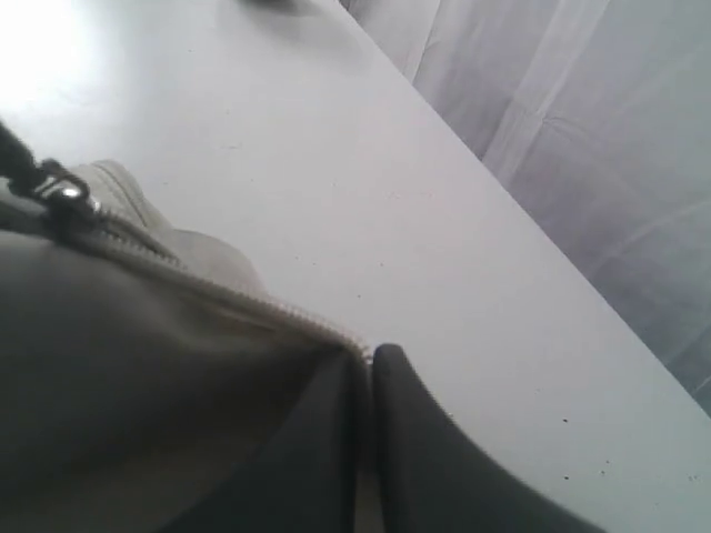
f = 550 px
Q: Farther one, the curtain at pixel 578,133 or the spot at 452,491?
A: The curtain at pixel 578,133
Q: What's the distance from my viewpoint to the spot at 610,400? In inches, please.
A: 18.4 inches
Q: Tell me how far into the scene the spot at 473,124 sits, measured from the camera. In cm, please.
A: 74.6 centimetres
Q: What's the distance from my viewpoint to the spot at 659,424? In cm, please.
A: 46.5 centimetres
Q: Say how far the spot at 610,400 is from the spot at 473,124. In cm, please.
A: 40.8 centimetres
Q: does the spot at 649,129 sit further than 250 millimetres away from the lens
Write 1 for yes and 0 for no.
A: 1
